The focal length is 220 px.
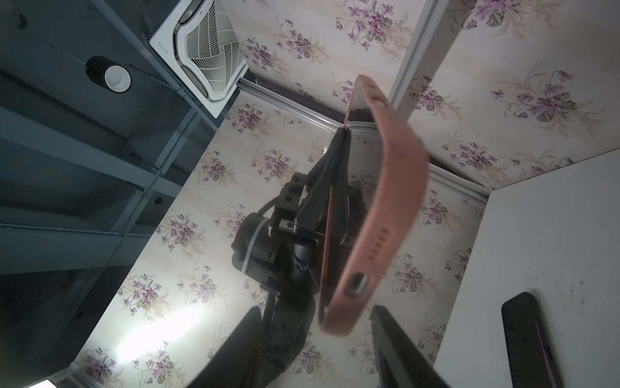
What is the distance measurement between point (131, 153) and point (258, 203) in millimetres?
2438

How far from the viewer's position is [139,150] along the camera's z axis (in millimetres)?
2370

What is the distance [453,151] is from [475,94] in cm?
21.2

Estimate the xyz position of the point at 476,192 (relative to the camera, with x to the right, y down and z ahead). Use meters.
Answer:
(0.522, -0.002, 0.691)

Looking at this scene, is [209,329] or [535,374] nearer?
[535,374]

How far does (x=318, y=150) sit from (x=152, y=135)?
8.040 feet

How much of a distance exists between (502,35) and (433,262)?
0.558m

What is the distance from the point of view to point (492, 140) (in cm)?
54.6

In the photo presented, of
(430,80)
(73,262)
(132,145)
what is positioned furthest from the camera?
(132,145)

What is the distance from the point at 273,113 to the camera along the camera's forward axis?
32.63 inches

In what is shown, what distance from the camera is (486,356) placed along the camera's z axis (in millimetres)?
437

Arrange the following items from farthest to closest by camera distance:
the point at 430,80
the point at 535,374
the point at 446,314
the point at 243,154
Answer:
the point at 243,154 > the point at 446,314 > the point at 430,80 > the point at 535,374

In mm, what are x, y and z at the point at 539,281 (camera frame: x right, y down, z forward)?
(419, 153, 401)

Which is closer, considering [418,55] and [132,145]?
[418,55]

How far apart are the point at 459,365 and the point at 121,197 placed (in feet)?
9.554

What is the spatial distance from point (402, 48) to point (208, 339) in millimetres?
908

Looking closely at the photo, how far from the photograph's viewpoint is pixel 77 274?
2153 mm

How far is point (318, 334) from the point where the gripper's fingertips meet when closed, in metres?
0.667

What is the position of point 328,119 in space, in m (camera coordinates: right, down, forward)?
(0.059, -0.242, 0.773)

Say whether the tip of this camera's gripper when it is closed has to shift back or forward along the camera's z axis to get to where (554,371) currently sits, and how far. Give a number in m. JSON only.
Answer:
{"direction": "forward", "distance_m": 0.219}

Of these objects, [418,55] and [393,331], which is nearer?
[393,331]

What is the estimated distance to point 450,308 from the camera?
0.654 meters

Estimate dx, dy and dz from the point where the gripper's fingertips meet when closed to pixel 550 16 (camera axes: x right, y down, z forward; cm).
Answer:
(35.0, -29.3, 22.5)

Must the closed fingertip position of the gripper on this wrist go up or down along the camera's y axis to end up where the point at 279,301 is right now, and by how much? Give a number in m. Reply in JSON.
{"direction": "down", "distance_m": 0.076}

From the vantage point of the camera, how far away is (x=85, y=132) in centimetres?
205.7

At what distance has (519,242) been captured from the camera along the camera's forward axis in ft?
1.576

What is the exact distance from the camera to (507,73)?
1.355 ft
